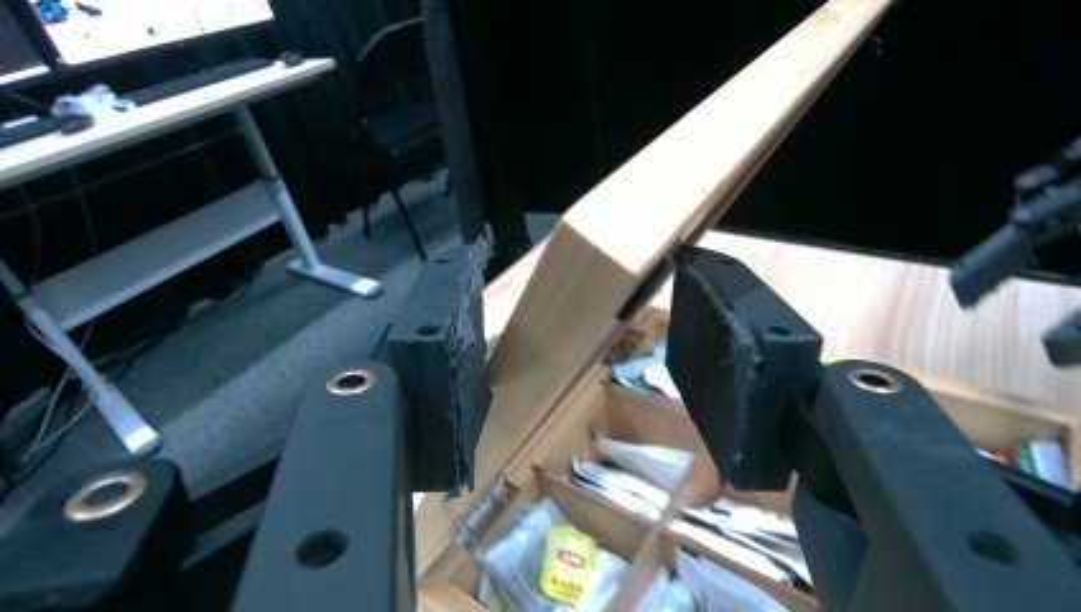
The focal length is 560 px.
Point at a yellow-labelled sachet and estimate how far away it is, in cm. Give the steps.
Pixel: (569, 544)
Endpoints: (543, 560), (593, 568)
Span in pixels = sqrt((593 - 543)^2 + (568 - 560)^2) = 51 px
Actual span ≈ 2.5 cm
Distance = focal length * actual span / span in pixels = 560 * 2.5 / 51 = 27.5 cm
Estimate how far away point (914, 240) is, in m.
0.62
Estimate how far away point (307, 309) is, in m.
1.89
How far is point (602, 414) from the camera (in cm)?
32.5
